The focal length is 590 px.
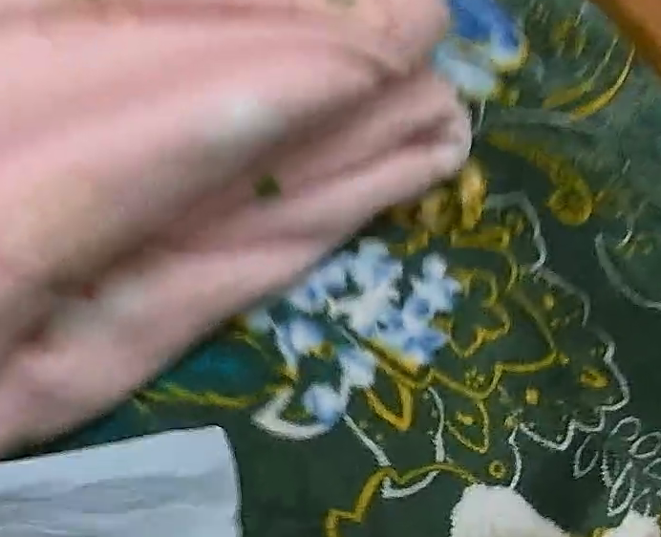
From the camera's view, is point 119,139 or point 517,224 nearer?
point 119,139

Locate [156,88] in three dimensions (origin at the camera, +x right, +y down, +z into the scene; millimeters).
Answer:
(-57, -66, 196)

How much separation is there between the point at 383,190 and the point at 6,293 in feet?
0.532

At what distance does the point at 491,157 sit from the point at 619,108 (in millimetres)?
156

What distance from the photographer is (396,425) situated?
0.234 m

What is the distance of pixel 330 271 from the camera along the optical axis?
0.258 m

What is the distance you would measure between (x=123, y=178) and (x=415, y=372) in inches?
5.57

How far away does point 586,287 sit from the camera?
294 millimetres

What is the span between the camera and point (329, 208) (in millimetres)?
246

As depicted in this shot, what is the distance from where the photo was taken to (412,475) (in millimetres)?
227

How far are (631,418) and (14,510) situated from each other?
284 mm

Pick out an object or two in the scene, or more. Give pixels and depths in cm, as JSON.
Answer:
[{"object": "bedspread", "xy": [540, 313], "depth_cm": 27.7}, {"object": "pink garment", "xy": [100, 161], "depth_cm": 17.8}]

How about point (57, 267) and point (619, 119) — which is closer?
point (57, 267)

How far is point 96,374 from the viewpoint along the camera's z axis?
0.195 metres

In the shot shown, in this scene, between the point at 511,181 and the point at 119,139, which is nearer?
the point at 119,139

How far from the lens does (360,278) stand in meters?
0.261

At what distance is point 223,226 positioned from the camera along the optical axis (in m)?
0.224

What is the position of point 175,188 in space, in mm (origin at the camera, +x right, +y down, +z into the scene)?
(-51, -28, 193)
